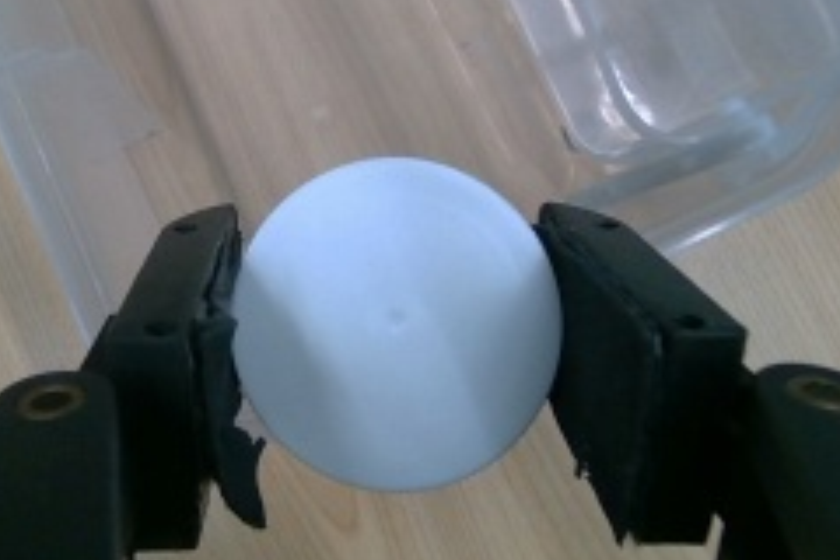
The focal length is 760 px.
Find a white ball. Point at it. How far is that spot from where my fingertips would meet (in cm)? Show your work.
Where the fingertips would meet: at (384, 254), depth ≈ 11.2 cm
White ball: at (393, 295), depth ≈ 8.7 cm
Forward = object depth − fingertip depth = 8.7 − 11.2 = -2.5 cm
Right of the fingertips ≈ -0.1 cm
Down from the fingertips ≈ 0.3 cm
Total distance = √(forward² + right² + down²) = √((-2.5)² + (-0.1)² + 0.3²) = 2.5 cm
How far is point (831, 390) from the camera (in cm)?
6.7
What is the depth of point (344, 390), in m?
0.086
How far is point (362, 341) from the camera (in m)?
0.087
